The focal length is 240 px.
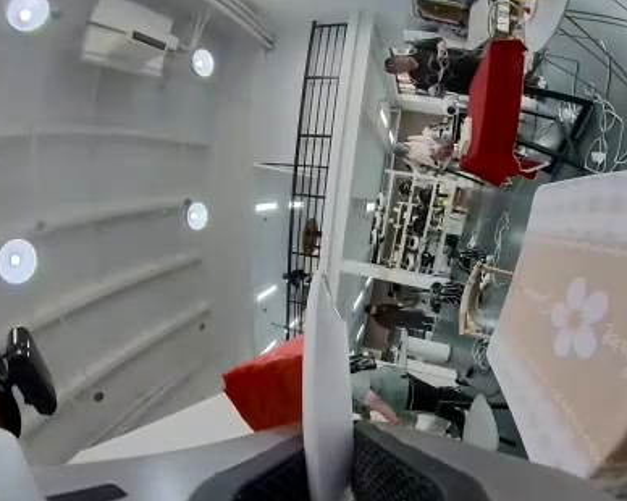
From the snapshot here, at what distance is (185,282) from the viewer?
6.195 meters

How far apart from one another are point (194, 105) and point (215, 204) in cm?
235.9

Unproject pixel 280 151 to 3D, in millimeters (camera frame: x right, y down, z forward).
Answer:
(-797, -2350, 5866)

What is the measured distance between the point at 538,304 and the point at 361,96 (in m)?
4.994

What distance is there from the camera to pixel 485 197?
3119 millimetres

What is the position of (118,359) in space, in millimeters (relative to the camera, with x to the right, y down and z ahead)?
(-4380, 2145, 4437)

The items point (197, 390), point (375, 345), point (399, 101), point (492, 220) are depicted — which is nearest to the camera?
point (492, 220)

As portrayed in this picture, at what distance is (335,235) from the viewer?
510.8 cm

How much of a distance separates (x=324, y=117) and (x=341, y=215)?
214.2 cm

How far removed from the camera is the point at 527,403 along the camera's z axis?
0.378 metres

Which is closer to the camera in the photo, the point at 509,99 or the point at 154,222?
the point at 509,99

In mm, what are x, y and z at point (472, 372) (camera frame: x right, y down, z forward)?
(1642, 1213, 2007)

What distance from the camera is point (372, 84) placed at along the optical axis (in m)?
4.873

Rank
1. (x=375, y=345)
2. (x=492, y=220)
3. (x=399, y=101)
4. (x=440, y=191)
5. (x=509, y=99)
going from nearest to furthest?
1. (x=509, y=99)
2. (x=492, y=220)
3. (x=440, y=191)
4. (x=399, y=101)
5. (x=375, y=345)

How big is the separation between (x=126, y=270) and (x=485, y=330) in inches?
252.18

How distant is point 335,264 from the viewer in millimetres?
5252

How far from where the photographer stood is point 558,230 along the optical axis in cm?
45.6

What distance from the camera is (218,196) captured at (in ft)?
20.462

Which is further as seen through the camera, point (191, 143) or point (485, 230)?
point (191, 143)

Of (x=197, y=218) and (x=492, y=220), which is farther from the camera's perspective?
(x=197, y=218)

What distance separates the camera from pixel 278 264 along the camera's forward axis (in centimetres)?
873.0

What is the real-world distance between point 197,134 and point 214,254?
117.57 inches

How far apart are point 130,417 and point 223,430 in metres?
4.631
